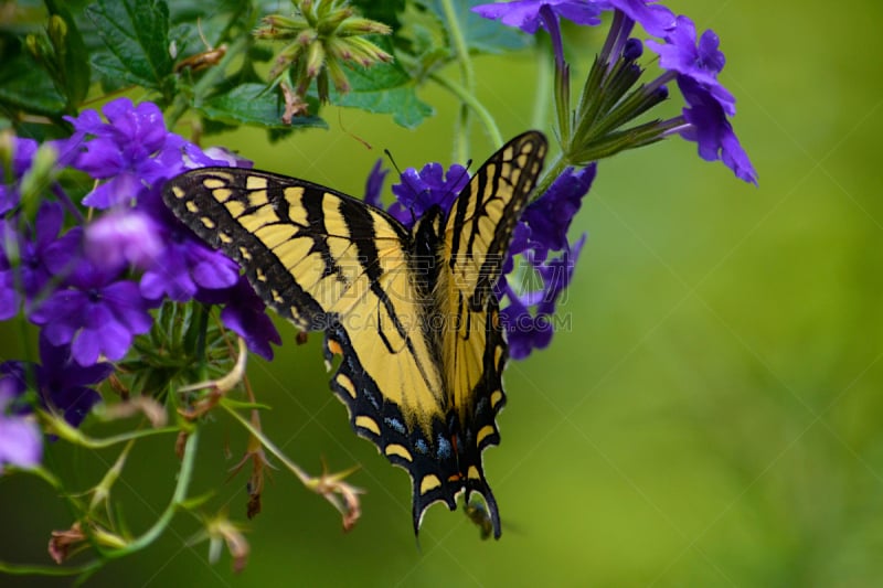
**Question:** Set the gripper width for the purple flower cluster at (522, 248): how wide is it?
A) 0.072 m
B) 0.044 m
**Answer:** B) 0.044 m

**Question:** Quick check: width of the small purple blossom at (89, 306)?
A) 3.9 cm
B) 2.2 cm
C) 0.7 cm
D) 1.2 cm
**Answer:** B) 2.2 cm

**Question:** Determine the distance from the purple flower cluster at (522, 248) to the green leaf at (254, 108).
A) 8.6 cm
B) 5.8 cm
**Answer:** B) 5.8 cm

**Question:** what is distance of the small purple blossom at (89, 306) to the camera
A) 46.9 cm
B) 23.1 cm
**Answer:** B) 23.1 cm

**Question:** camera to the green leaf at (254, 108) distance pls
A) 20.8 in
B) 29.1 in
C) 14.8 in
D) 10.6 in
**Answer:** D) 10.6 in

